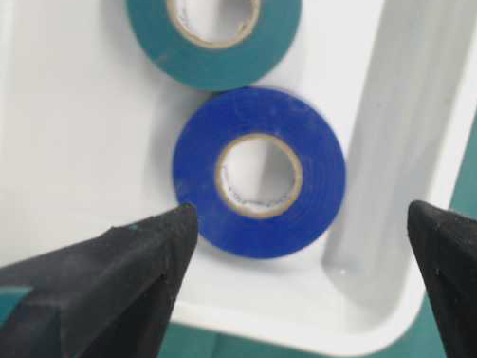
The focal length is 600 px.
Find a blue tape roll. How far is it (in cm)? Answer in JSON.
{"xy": [239, 114], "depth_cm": 25.3}
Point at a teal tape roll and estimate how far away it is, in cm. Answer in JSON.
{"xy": [210, 66], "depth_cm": 24.8}
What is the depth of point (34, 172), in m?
0.281
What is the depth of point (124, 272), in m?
0.113
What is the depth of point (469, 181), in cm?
27.8
